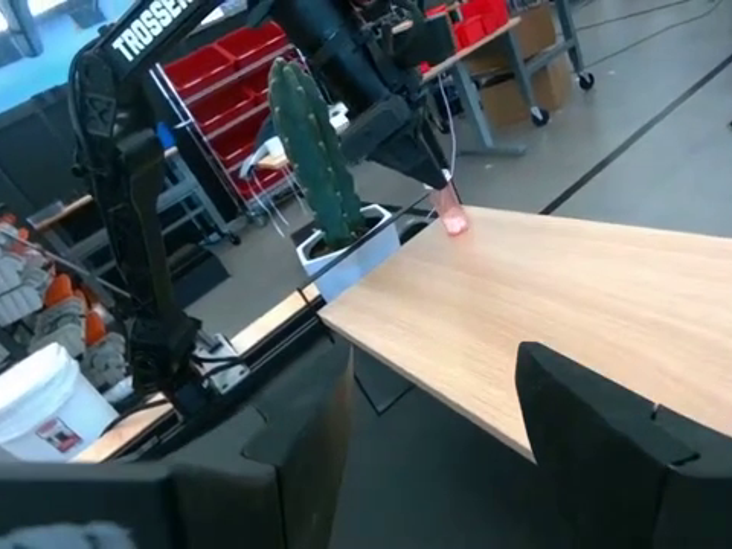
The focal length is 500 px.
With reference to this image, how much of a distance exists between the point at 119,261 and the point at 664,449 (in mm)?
598

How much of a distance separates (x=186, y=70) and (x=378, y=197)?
6.338 ft

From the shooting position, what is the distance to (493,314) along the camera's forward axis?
1.170ft

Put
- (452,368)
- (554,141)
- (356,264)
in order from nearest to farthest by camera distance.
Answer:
(452,368) < (356,264) < (554,141)

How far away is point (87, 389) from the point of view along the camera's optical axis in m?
2.242

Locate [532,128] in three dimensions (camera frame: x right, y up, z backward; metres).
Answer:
(1.169, 1.016, -3.388)

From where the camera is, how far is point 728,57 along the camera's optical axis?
2.910 metres

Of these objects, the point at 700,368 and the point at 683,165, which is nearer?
the point at 700,368

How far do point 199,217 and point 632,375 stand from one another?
4303 mm

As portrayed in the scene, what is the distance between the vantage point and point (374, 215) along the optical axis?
666mm

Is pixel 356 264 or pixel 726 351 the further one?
pixel 356 264

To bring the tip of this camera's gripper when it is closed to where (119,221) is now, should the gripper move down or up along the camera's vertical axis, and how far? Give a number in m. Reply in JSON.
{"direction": "up", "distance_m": 0.075}

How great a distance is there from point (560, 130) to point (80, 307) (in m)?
3.113

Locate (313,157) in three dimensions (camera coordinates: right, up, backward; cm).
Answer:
(-6.1, 13.6, -57.9)

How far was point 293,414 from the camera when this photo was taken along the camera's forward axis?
7.1 cm

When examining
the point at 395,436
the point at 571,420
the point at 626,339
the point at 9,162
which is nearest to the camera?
the point at 571,420

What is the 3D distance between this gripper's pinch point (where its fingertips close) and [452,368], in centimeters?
23.2

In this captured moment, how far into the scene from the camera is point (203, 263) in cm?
373.7

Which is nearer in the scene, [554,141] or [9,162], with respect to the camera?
[554,141]

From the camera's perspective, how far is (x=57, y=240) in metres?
3.647

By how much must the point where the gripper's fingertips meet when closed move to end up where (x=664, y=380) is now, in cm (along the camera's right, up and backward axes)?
(14.1, -3.6, -14.0)

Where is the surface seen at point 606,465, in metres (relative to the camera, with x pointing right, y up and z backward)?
(0.035, -0.028, -0.069)

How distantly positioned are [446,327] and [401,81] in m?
0.214

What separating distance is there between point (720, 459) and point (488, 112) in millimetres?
3901

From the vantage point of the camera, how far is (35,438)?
6.887 ft

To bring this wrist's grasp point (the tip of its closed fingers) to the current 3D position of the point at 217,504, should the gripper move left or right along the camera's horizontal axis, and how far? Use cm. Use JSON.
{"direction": "left", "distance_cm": 2.8}

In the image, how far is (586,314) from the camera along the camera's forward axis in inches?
12.32
